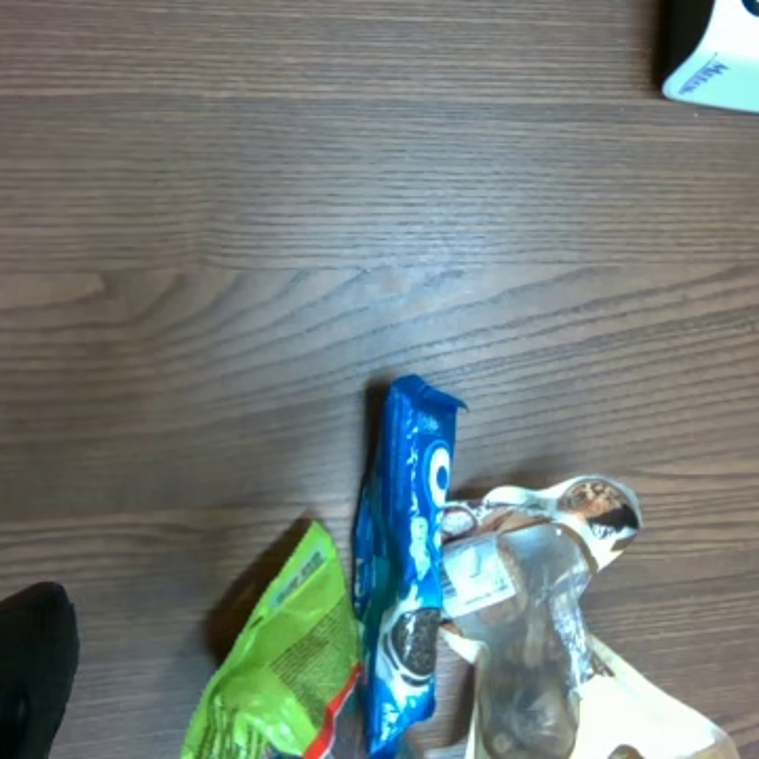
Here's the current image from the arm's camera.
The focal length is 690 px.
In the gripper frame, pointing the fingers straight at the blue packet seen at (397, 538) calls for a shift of 1.4 cm to the left and 14.5 cm down.
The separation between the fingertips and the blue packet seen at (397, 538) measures 24.5 cm.
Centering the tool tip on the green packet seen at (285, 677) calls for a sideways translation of 6.4 cm to the left.
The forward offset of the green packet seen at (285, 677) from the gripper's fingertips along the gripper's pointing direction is 15.0 cm.
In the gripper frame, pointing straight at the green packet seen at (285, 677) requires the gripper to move down.
